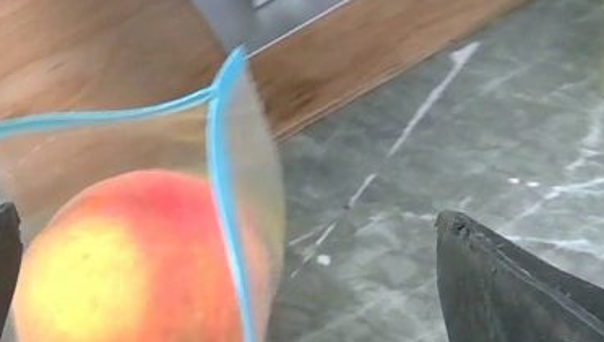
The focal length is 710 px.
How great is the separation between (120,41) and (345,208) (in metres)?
0.196

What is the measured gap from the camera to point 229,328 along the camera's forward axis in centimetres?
20.5

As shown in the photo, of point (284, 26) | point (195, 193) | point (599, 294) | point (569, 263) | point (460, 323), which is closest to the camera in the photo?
point (599, 294)

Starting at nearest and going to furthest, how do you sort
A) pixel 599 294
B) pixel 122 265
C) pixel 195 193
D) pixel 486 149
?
1. pixel 599 294
2. pixel 122 265
3. pixel 195 193
4. pixel 486 149

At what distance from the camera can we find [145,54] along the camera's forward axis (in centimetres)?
47.4

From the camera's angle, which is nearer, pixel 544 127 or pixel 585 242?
pixel 585 242

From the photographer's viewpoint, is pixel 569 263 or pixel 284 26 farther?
pixel 284 26

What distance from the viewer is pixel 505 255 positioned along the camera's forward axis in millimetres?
116

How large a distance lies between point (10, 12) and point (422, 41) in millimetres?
299

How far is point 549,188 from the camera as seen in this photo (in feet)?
1.386

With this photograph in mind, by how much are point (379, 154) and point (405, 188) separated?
0.089ft

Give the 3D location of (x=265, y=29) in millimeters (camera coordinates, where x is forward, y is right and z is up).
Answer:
(470, -25, 95)

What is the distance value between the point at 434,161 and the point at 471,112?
0.041 m

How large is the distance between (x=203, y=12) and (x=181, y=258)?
314 mm

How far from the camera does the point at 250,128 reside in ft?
0.713

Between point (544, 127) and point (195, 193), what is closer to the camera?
point (195, 193)

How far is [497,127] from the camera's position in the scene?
441 mm

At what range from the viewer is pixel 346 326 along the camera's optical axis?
40.1 centimetres

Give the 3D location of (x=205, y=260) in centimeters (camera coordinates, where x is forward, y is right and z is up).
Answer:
(20.2, -2.8, -2.5)

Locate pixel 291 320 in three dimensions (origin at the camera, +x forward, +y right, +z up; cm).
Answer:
(40.6, -0.7, -8.4)

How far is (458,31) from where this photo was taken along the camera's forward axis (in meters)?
0.459

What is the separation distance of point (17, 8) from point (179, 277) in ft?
1.263

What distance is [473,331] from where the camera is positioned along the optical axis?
0.127 meters
